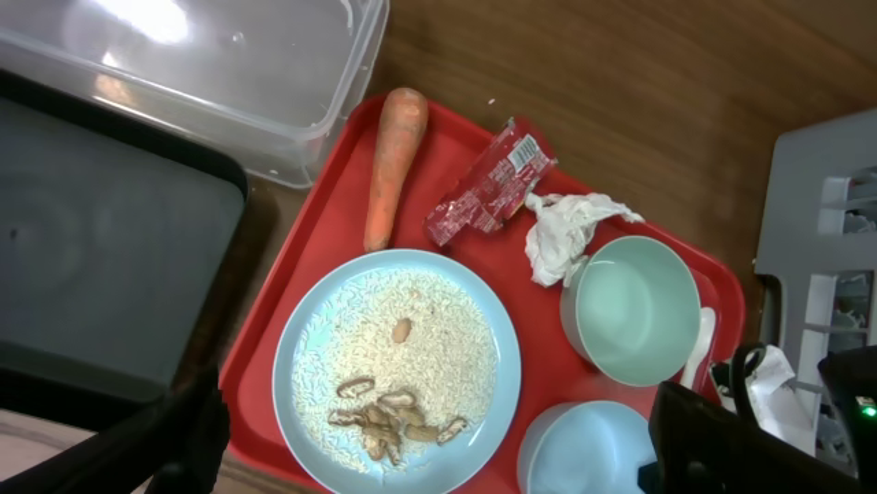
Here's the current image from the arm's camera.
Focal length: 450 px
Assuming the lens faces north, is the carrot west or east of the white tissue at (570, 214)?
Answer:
west
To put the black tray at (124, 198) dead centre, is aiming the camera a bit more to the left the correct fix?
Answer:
yes
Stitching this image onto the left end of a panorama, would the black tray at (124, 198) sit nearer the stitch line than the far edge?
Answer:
no
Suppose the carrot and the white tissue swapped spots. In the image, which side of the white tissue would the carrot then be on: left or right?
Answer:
right
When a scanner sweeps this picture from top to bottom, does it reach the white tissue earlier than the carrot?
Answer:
no
